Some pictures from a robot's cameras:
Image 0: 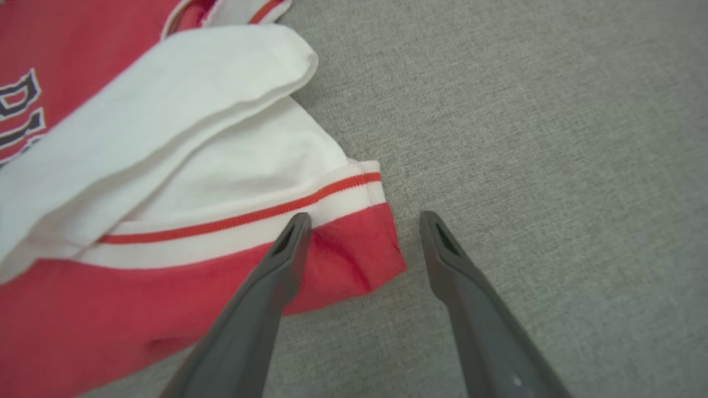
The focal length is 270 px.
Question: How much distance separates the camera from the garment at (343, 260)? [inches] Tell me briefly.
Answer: It's 4.0 inches away.

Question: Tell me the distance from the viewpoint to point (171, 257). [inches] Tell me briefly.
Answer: Its depth is about 3.9 inches.

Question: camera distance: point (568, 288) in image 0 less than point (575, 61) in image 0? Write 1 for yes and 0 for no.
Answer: 1

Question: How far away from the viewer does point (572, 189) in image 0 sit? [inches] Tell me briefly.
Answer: Maybe 4.2 inches.

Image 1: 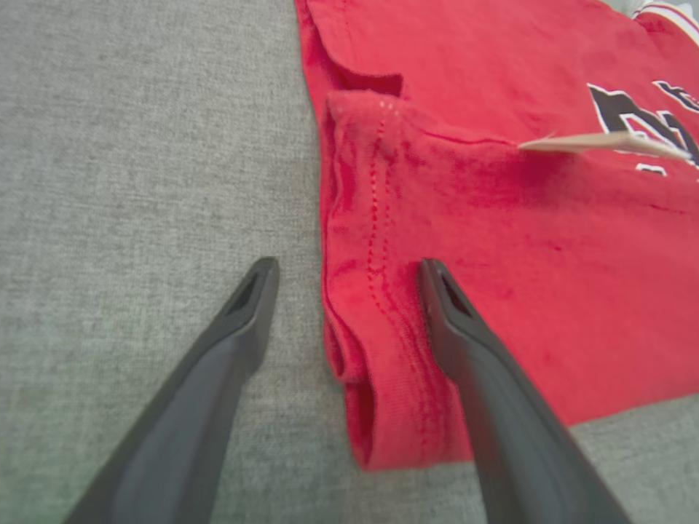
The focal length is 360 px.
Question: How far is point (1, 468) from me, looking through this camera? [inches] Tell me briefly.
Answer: Around 2.5 inches.

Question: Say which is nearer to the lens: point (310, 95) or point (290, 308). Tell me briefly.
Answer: Point (290, 308) is closest.

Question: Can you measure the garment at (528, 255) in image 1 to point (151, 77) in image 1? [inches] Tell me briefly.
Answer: About 5.3 inches apart.

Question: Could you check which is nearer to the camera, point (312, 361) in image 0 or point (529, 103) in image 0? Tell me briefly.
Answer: Point (312, 361) in image 0 is nearer.

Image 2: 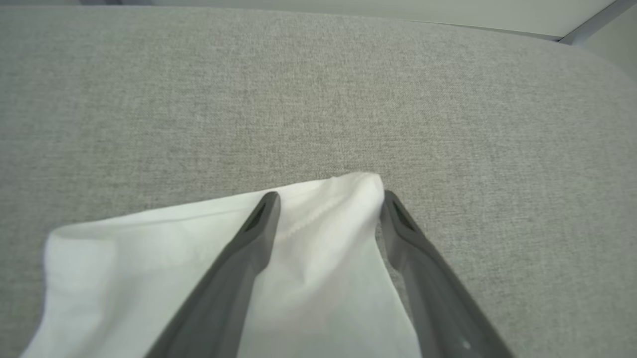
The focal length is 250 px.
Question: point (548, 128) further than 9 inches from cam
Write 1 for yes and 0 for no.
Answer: 0

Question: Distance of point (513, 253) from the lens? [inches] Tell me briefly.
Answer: Somewhere near 4.7 inches.

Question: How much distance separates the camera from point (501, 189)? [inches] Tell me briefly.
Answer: The camera is 4.9 inches from point (501, 189).

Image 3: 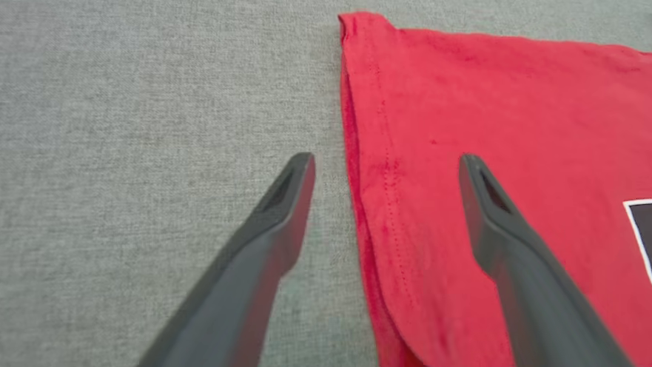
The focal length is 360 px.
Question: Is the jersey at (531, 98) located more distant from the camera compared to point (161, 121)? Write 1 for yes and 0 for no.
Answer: 1

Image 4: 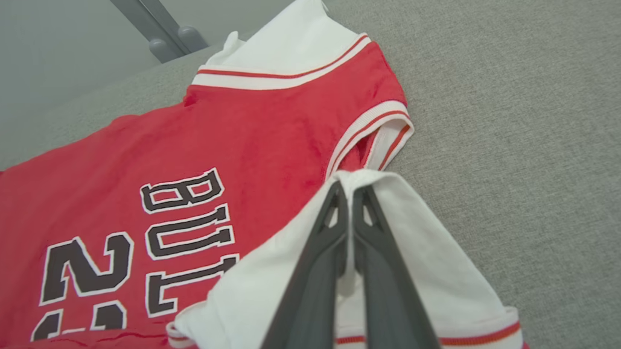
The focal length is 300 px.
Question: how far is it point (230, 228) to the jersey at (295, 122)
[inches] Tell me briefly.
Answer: It's about 3.3 inches.

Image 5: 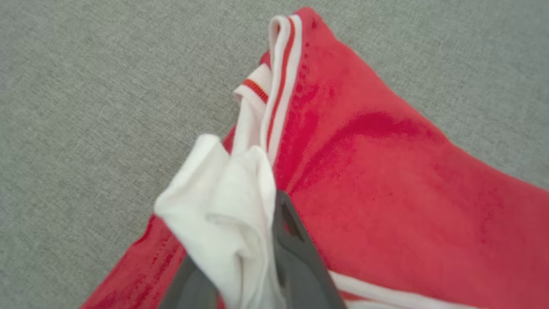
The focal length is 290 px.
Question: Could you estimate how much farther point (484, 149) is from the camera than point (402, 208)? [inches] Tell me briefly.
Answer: My estimate is 1.4 inches.

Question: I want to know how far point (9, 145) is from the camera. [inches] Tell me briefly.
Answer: Somewhere near 5.1 inches.

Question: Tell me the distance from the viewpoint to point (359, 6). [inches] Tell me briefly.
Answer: I'd estimate 7.2 inches.

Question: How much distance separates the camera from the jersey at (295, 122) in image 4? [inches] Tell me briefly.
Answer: It's 8.5 inches away.

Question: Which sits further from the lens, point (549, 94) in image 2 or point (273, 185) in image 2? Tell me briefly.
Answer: Point (549, 94) in image 2 is the more distant one.

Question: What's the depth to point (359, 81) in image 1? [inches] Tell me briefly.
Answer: Depth: 4.6 inches.

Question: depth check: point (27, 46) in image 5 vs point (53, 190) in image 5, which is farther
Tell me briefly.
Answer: Point (27, 46) in image 5 is farther.

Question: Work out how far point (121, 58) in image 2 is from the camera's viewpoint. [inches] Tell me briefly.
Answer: It's 4.4 inches away.

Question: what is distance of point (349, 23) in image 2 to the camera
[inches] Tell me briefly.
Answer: That's 5.8 inches.

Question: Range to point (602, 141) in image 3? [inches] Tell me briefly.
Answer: 7.3 inches or so.

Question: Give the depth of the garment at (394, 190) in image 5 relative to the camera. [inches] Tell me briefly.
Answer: The camera is 4.7 inches from the garment at (394, 190) in image 5.

